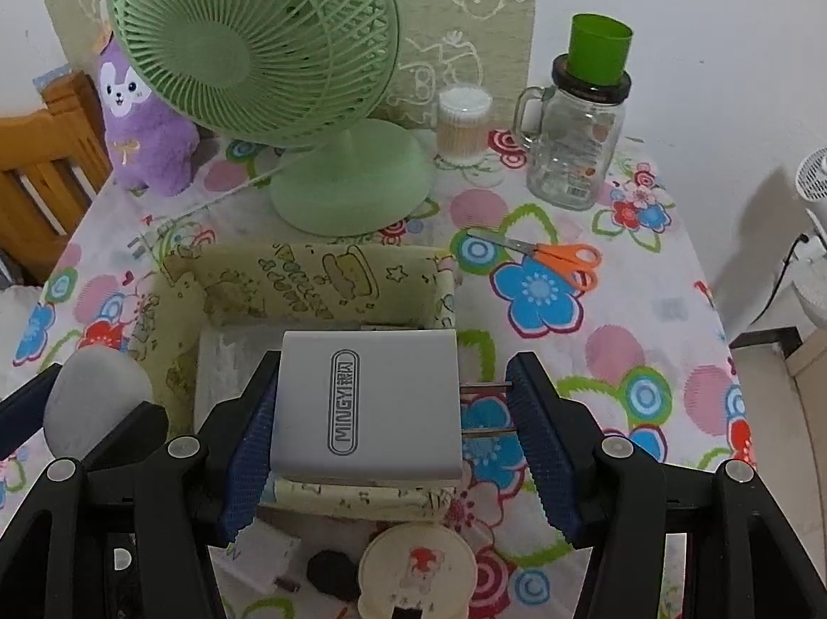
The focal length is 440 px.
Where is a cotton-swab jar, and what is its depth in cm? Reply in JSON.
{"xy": [465, 104], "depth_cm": 41.8}
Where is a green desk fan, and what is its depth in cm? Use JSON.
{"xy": [255, 1], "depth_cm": 19.9}
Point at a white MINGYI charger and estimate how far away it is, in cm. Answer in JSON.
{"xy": [366, 409], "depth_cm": 9.7}
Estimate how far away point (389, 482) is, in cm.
9.0
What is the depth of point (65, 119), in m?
0.452
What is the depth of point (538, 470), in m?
0.086
